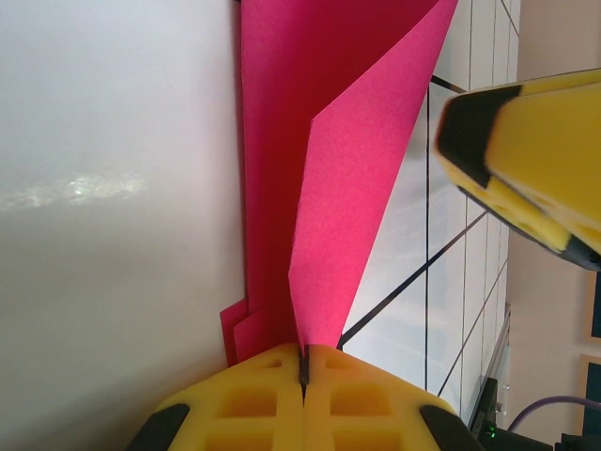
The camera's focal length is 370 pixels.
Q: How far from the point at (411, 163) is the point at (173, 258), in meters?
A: 0.136 m
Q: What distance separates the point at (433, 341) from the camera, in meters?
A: 0.231 m
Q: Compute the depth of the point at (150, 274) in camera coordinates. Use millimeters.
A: 68 mm
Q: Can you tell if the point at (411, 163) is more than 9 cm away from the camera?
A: Yes
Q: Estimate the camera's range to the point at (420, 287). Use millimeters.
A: 200 mm
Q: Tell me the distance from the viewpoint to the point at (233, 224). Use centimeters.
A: 8.4 cm
